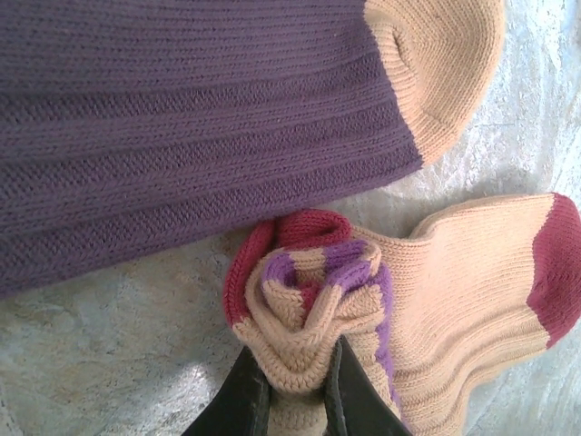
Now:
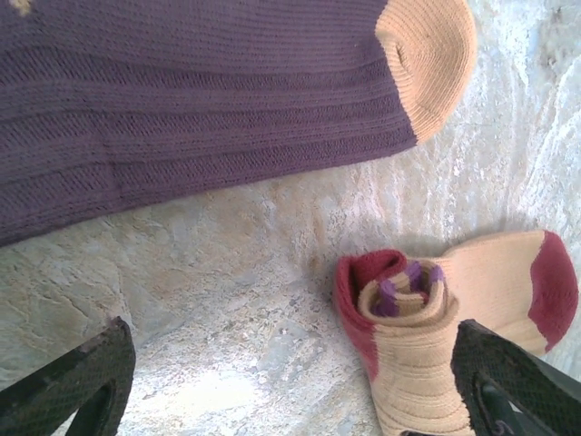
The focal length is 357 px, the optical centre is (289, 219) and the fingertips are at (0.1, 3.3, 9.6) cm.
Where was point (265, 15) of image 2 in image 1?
[192, 0]
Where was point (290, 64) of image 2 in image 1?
[239, 69]
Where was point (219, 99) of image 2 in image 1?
[126, 131]
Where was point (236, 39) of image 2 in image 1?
[146, 39]
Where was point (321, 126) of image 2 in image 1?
[286, 156]
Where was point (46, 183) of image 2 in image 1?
out of view
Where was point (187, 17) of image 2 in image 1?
[50, 11]
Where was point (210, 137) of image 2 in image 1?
[113, 190]
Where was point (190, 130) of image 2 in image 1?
[81, 181]
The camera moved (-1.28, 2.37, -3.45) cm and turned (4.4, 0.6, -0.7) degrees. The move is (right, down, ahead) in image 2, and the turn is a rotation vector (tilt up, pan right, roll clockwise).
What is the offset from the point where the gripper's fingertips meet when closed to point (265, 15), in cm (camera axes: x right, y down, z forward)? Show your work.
In image 1: (192, 0)
Lens distortion: small
With the camera's turn undone = (192, 0) rotated by (-4.4, -0.6, 0.7) degrees = (195, 34)
Parallax in x = 195 - 265 = -70 px
Pixels from centre = 195 - 289 = -94 px
Depth = (focal length * move right - pixels from centre * move ahead) / parallax = (357 * (-1.28) - (-94) * (-3.45)) / (-70) = (-456.96 - 324.3) / (-70) = -781.26 / (-70) = 11.2 cm
Right of the camera = (x - centre x) * depth / focal length = (265 - 289) * 11.2 / 357 = -0.8 cm
Down from the camera = (y - centre y) * depth / focal length = (15 - 219) * 11.2 / 357 = -6.4 cm
Offset = (right, down, depth) - fingertips = (-0.8, -6.4, 11.2) - (0.1, 3.3, 9.6) = (-0.9, -9.7, 1.6) cm
Between the fingers? no
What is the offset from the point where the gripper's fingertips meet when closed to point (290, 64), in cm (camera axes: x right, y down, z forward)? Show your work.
In image 1: (239, 69)
Lens distortion: small
With the camera's turn undone = (239, 69) rotated by (-4.4, -0.6, 0.7) degrees = (238, 100)
Parallax in x = 238 - 290 = -52 px
Pixels from centre = 238 - 289 = -51 px
Depth = (focal length * move right - pixels from centre * move ahead) / parallax = (357 * (-1.28) - (-51) * (-3.45)) / (-52) = (-456.96 - 175.95) / (-52) = -632.91 / (-52) = 12.2 cm
Right of the camera = (x - centre x) * depth / focal length = (290 - 289) * 12.2 / 357 = 0.0 cm
Down from the camera = (y - centre y) * depth / focal length = (64 - 219) * 12.2 / 357 = -5.3 cm
Offset = (right, down, depth) - fingertips = (0.0, -5.3, 12.2) - (0.1, 3.3, 9.6) = (-0.1, -8.6, 2.6) cm
Between the fingers? no
